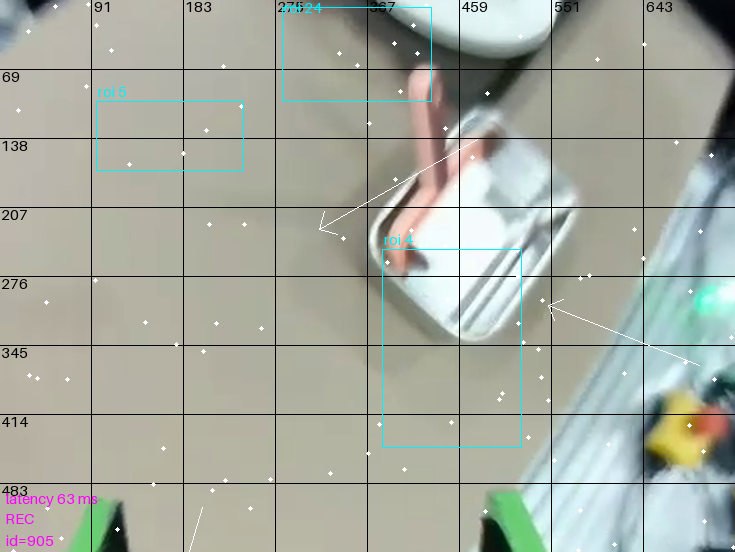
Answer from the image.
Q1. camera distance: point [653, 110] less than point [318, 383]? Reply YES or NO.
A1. NO

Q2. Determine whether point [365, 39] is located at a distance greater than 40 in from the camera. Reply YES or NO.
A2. NO

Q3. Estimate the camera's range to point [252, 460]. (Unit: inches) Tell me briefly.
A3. I'd estimate 17.9 in.

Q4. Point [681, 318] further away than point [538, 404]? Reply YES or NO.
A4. YES

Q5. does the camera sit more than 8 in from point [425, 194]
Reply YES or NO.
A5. YES

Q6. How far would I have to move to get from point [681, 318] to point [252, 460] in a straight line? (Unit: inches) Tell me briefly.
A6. About 25.6 in apart.

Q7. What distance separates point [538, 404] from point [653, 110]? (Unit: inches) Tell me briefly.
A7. approx 15.7 in

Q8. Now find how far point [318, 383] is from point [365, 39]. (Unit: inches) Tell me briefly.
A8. Best guess: 12.9 in.

